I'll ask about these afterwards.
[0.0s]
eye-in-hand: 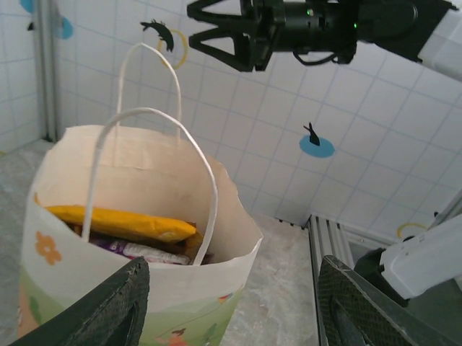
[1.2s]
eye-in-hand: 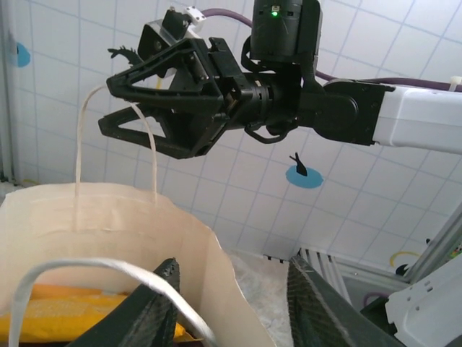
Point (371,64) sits 52.4cm from the camera.
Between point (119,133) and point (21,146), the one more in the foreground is point (119,133).
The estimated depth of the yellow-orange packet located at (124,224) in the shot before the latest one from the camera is 24.1cm.
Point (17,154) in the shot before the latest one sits 63.4cm from the camera.
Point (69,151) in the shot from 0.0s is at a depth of 29.1cm.
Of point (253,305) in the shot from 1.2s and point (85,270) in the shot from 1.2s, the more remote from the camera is point (253,305) in the shot from 1.2s.
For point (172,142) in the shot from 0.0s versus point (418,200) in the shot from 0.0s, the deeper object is point (418,200) in the shot from 0.0s.
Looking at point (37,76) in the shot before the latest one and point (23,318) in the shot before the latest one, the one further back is point (37,76) in the shot before the latest one.
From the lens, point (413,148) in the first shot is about 63.0cm away.
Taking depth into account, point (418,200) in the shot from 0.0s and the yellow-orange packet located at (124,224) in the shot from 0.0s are 70.8cm apart.
